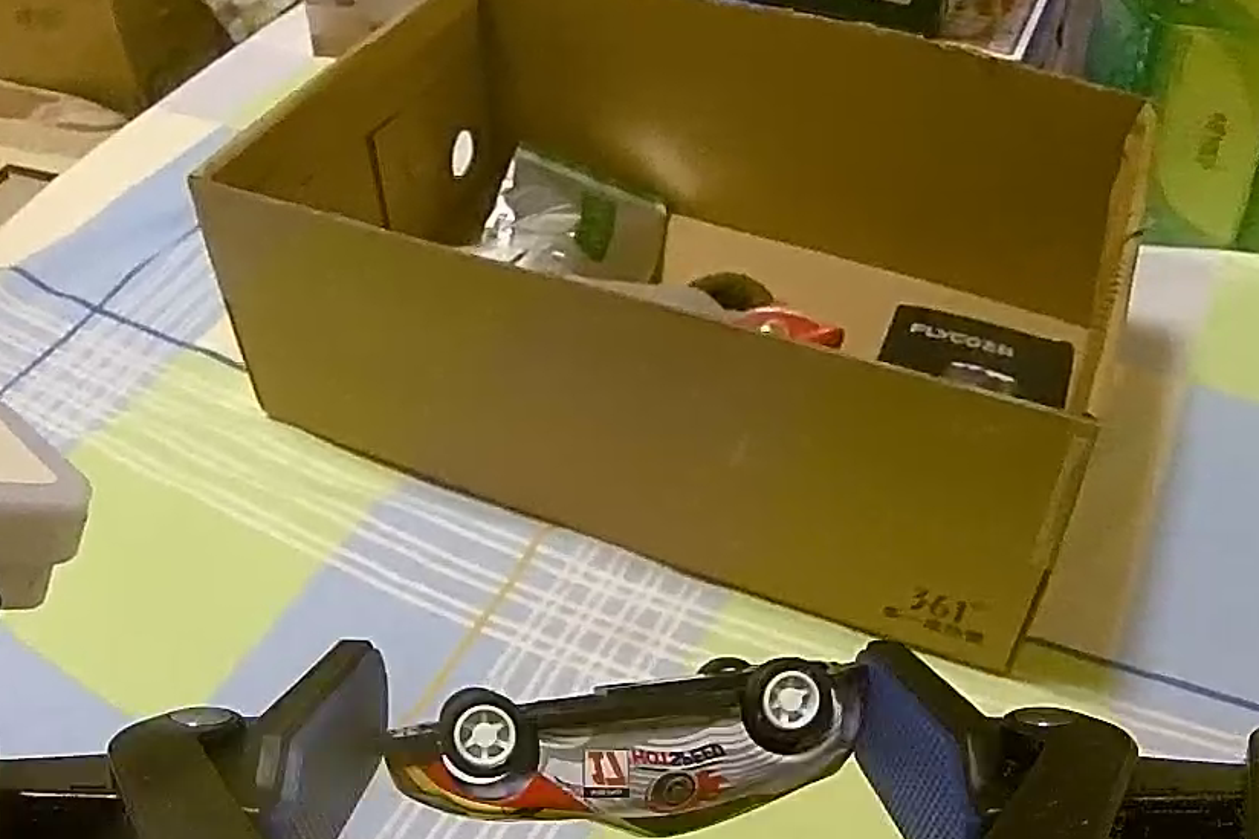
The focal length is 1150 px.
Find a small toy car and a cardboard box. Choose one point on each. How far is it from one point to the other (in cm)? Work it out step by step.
Small toy car: at (662, 758), depth ≈ 12.3 cm
Cardboard box: at (873, 495), depth ≈ 35.3 cm
Gap across the image ≈ 7.5 cm
Depth gap = 35.3 - 12.3 = 23.0 cm
Total distance = √(gap across the image² + depth gap²) = √(7.5² + 23.0²) = 24.2 cm
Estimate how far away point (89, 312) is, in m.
0.553
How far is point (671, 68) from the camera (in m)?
0.529
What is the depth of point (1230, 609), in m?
0.400
